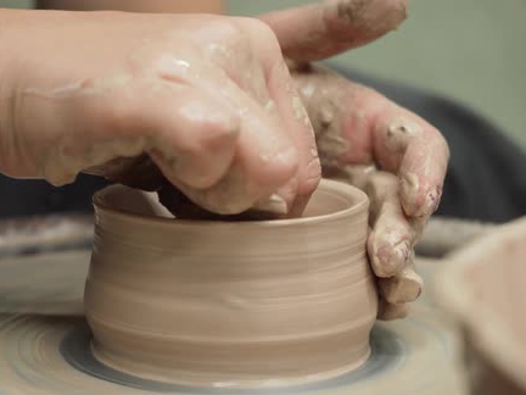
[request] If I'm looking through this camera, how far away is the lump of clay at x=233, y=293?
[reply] The lump of clay at x=233, y=293 sits about 51.1 centimetres away.
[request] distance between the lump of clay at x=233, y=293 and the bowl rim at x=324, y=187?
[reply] Close to 10.0 centimetres.
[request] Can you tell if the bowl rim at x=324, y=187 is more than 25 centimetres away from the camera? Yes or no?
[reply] Yes.
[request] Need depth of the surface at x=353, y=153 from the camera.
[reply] Depth: 67.8 centimetres.
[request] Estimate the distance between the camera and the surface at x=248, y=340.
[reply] It's roughly 51.3 centimetres from the lens.
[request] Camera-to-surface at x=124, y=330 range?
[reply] 52.6 centimetres.
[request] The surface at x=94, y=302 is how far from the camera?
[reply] Approximately 54.1 centimetres.
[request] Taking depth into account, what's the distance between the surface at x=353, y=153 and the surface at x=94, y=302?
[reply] Close to 18.9 centimetres.
